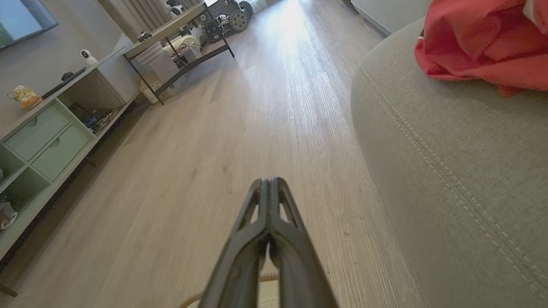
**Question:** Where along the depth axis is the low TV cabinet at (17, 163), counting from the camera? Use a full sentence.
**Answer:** The distance from the camera to the low TV cabinet at (17, 163) is 4.4 feet.

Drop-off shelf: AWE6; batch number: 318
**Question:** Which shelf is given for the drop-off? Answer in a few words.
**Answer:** Shelf AWE6

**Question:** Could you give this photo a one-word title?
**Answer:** Indoors

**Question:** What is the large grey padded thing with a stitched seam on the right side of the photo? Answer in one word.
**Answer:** Sofa

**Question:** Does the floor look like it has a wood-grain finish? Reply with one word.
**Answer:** Yes

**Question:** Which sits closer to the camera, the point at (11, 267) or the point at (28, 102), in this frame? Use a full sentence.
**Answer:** The nearer to the camera, of the point at (11, 267) and the point at (28, 102), is the point at (11, 267).

